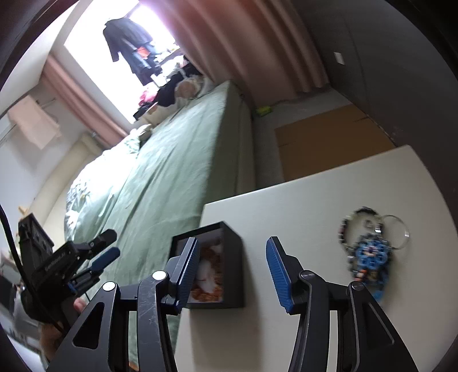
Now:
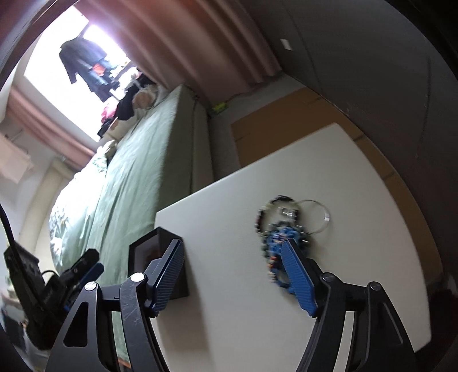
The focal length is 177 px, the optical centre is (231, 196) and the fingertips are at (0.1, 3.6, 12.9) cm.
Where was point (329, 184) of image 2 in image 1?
[407, 203]
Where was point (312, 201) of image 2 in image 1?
[394, 217]
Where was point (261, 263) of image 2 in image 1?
[345, 276]
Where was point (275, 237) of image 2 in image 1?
[365, 250]
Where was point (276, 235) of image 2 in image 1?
[366, 248]
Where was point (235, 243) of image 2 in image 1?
[313, 251]
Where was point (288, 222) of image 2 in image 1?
[376, 235]
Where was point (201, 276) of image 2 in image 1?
[266, 285]
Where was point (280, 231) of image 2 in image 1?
[369, 244]
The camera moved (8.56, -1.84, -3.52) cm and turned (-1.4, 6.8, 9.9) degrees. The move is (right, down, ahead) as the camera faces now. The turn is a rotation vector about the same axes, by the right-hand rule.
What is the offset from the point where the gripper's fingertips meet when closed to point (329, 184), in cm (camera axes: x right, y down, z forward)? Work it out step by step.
Same point in image 1: (407, 203)
Lens distortion: too large to triangulate
Estimated depth ≈ 20.8 cm
Right of the camera ≈ 12.9 cm
Down from the camera ≈ -1.6 cm
Offset = (right, down, depth) - fingertips = (12.9, -1.6, 20.8) - (0.1, 3.6, 12.9) = (12.8, -5.2, 7.9) cm
Between the fingers? no
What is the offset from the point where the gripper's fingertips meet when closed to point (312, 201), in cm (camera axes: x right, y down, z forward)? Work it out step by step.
Same point in image 1: (394, 217)
Lens distortion: too large to triangulate
Estimated depth ≈ 21.3 cm
Right of the camera ≈ 10.5 cm
Down from the camera ≈ 0.6 cm
Offset = (right, down, depth) - fingertips = (10.5, 0.6, 21.3) - (0.1, 3.6, 12.9) = (10.4, -3.0, 8.4) cm
Between the fingers? no
